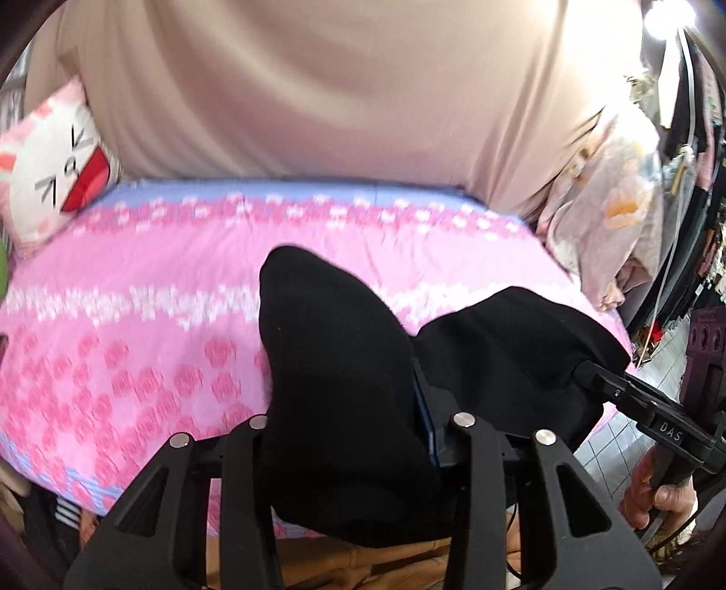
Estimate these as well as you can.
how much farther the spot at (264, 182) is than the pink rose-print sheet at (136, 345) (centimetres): 36.1
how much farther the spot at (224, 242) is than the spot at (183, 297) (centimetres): 10.2
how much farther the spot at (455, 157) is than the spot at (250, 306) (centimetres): 27.1
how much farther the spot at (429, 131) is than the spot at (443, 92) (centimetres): 7.1
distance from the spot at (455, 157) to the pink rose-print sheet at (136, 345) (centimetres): 72.0
